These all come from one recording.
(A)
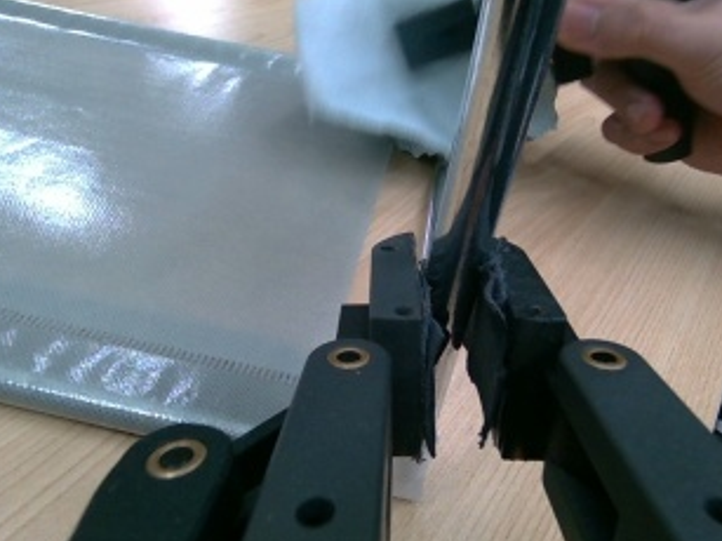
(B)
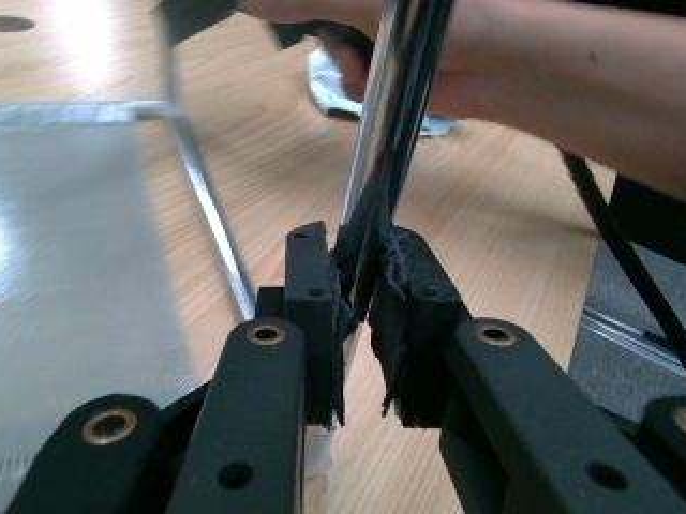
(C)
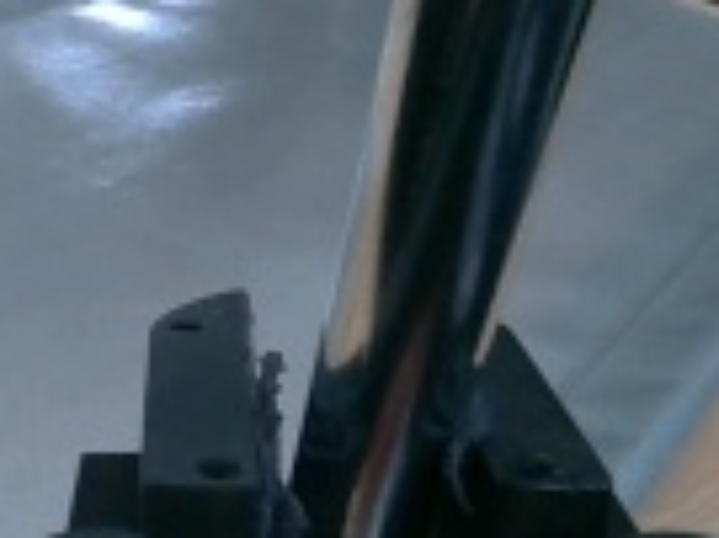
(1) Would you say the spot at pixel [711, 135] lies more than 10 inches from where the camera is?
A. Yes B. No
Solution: A
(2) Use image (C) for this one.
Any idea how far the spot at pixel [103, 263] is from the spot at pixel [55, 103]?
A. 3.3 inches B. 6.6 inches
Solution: A
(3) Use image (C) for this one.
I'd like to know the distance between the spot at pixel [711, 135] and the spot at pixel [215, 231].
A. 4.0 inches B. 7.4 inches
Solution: B
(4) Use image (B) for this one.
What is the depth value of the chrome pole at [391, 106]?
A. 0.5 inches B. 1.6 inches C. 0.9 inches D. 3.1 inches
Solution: D
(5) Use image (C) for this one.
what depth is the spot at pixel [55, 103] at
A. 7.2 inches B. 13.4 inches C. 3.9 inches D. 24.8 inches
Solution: B
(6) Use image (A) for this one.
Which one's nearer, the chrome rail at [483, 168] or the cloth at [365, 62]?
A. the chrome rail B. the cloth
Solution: A
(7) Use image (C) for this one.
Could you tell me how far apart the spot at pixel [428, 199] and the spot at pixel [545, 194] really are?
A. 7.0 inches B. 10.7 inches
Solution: B
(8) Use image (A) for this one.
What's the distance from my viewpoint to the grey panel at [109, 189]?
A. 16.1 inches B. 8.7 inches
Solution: B
